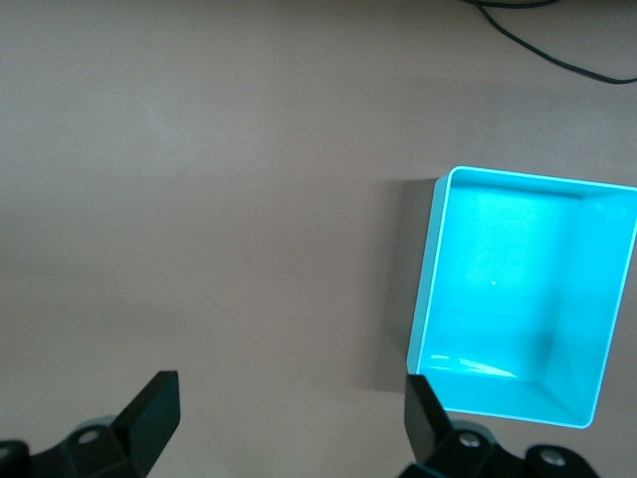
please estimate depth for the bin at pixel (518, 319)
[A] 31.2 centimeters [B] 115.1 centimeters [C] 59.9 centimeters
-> C
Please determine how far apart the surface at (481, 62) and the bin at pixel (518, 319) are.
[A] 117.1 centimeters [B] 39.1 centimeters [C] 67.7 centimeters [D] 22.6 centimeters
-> B
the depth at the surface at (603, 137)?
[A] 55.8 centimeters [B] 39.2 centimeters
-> A
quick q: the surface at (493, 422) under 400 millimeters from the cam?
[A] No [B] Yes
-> A
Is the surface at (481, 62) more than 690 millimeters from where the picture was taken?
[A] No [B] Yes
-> A
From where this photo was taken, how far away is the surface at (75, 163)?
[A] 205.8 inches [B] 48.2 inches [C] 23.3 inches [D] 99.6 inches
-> C
